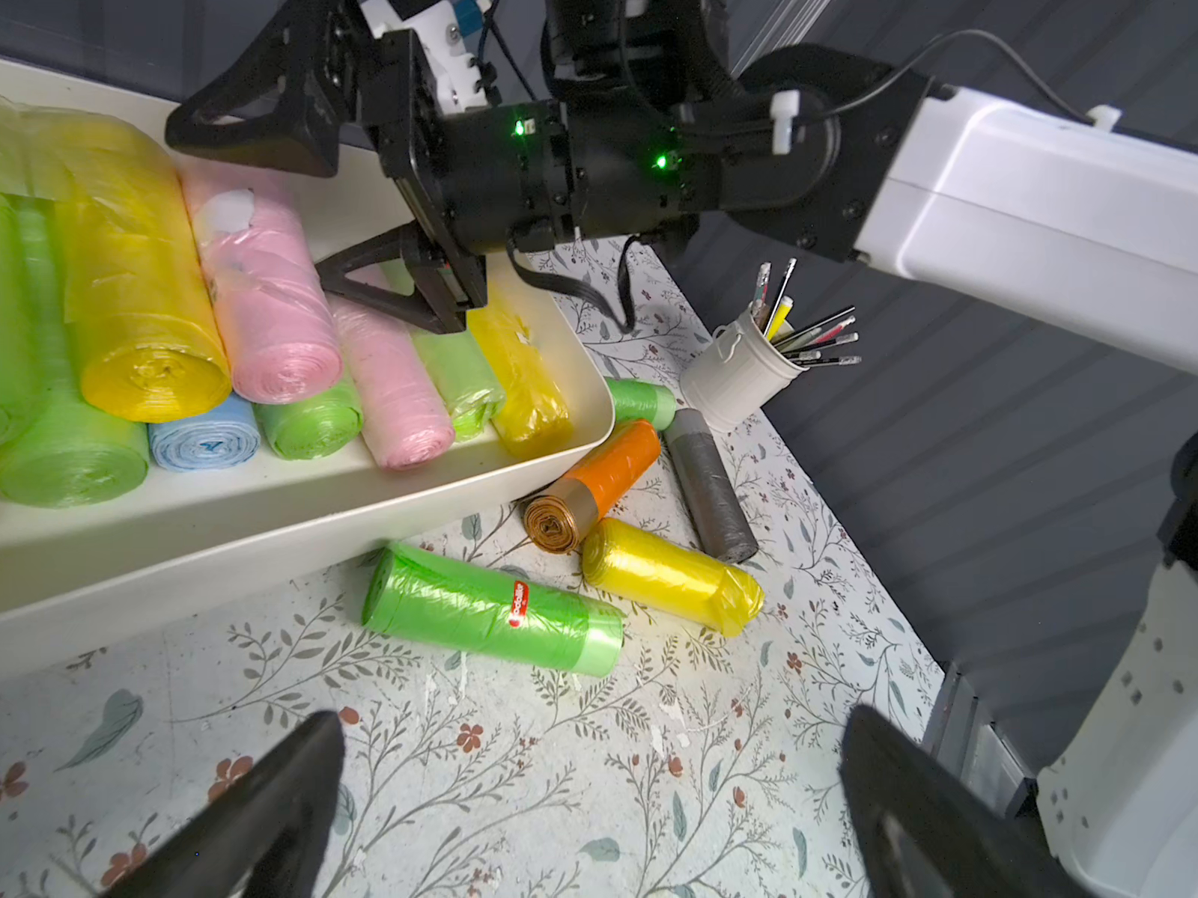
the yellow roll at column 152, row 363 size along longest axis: 5.3 inches
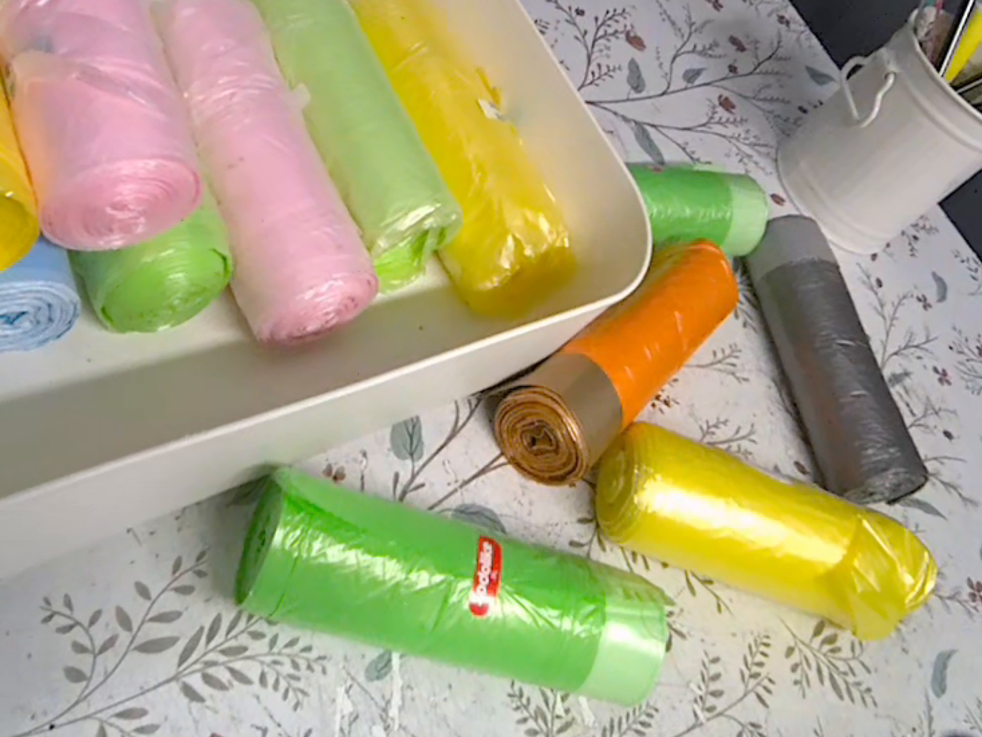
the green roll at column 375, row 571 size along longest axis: 5.8 inches
